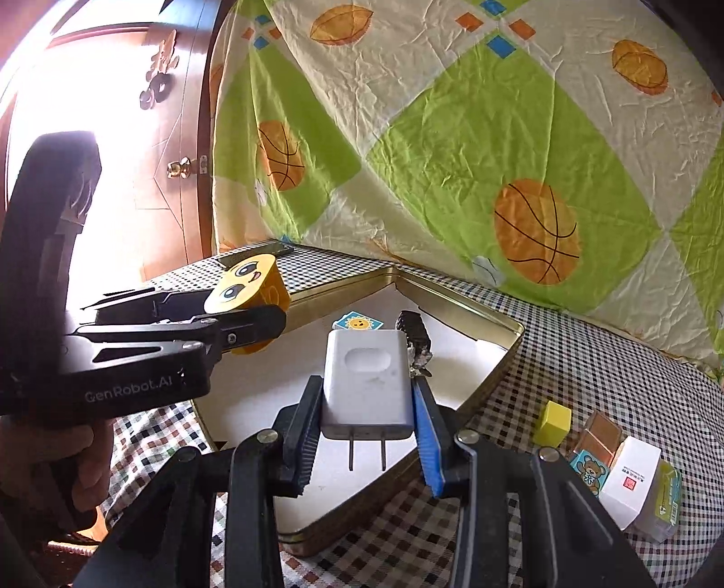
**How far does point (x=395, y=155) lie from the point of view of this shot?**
41 cm

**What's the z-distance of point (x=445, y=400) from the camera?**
23 cm

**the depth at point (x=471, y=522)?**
5 cm

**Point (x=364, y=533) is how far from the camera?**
13 cm

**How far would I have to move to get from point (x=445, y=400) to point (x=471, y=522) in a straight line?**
19 cm

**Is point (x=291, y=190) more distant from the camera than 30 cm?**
yes

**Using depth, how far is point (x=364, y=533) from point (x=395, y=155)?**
49 cm

